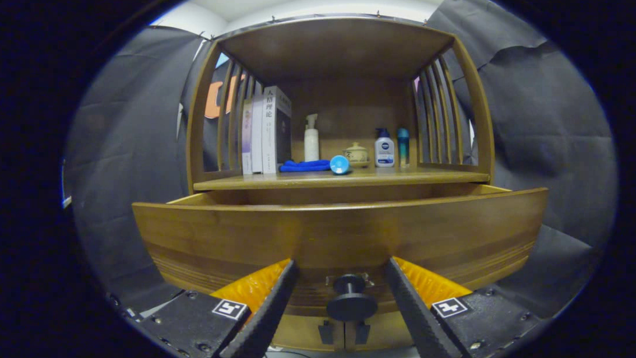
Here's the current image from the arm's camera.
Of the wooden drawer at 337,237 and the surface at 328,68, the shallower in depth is the wooden drawer at 337,237.
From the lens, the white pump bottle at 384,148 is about 0.54 m away.
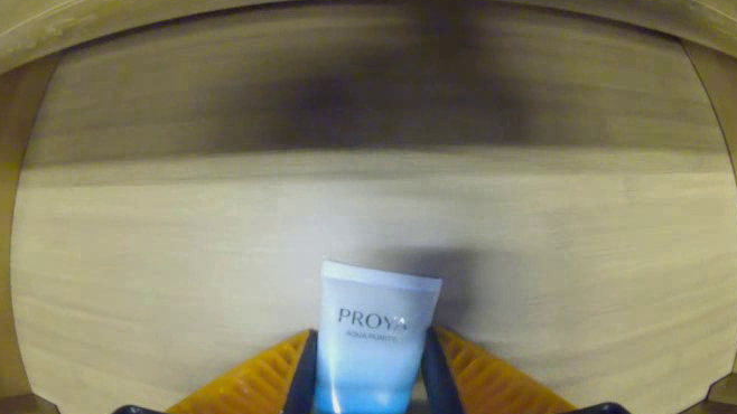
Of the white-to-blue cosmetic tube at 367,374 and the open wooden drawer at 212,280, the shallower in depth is the white-to-blue cosmetic tube.
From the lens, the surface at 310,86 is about 0.16 m away.
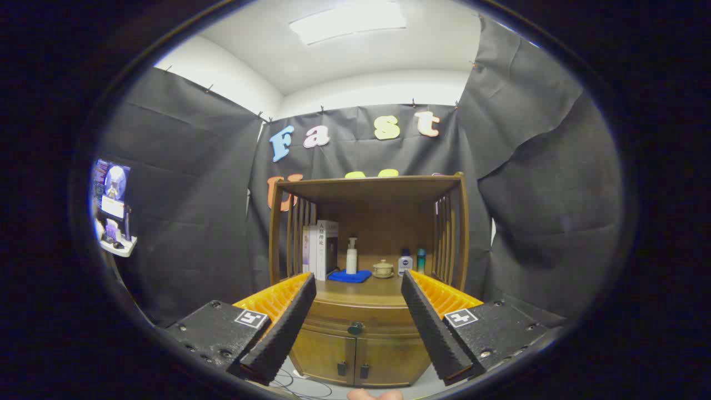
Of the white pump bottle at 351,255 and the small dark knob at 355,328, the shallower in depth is the small dark knob.
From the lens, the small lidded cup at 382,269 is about 0.65 m away.
